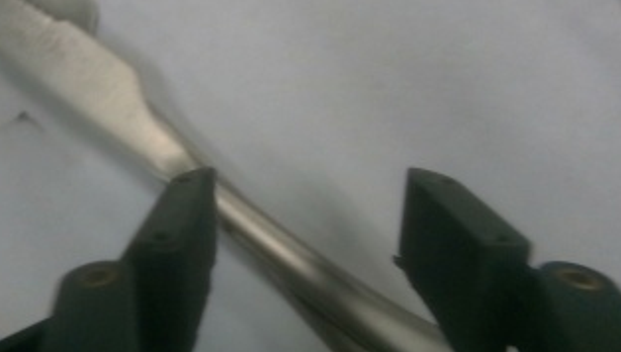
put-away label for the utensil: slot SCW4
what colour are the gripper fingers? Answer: they're a dark grey, close to black.
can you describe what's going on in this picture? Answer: a long, shiny metal utensil that looks like a knife runs diagonally from the upper left to the bottom of the view, over a plain pale surface. two dark gripper fingers reach in from the bottom, one on each side. the picture is a bit blurry.
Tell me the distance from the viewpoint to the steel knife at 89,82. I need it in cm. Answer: 12.4 cm
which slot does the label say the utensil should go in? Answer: the label says it goes in slot SCW4.
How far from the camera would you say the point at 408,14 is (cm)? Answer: 14.3 cm
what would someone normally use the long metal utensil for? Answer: it looks like a table knife, which is normally used for cutting or spreading food.
